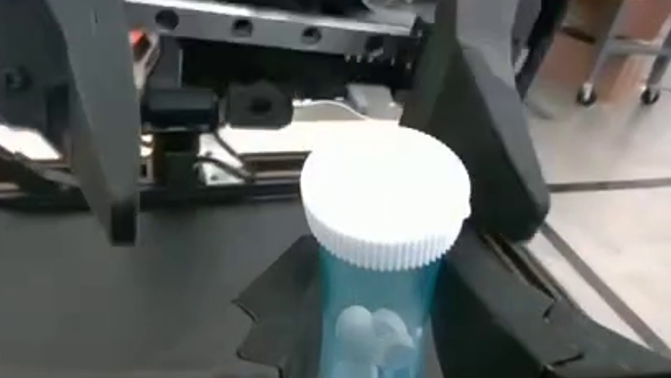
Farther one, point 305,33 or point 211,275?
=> Point 211,275
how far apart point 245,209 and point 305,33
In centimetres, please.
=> 48.4cm
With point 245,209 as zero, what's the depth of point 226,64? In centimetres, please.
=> -45.9cm
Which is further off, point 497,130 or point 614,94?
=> Point 614,94
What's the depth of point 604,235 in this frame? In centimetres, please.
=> 223.0cm
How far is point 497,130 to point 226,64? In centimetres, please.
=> 8.9cm
